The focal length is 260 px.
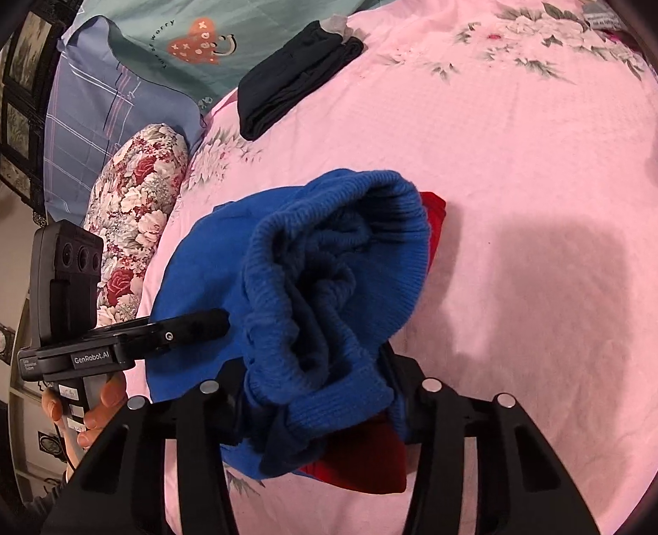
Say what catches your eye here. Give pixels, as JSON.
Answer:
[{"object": "ribbed blue waistband", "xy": [337, 265]}]

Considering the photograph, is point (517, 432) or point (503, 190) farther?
point (503, 190)

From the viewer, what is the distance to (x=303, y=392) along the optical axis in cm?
7.2

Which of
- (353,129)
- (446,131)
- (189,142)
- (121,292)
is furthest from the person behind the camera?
(189,142)

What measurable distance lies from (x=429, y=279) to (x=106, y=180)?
83.4 cm

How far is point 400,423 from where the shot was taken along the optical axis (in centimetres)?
6.9

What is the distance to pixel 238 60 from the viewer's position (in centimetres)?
44.2

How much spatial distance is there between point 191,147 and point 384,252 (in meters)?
0.662

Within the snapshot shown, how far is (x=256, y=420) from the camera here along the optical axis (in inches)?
2.94

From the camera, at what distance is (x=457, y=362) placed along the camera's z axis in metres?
0.104

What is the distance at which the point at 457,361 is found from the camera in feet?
0.344

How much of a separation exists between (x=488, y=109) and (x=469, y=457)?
0.740 feet

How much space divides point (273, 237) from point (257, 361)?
0.039 metres

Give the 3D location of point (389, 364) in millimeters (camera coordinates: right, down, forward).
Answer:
(22, 36, 90)

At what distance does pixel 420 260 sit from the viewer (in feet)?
0.348

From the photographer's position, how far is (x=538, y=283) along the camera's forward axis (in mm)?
95

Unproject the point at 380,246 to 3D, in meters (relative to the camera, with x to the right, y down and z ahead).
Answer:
(0.022, -0.009, 0.110)

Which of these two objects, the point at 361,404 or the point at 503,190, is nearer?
the point at 361,404
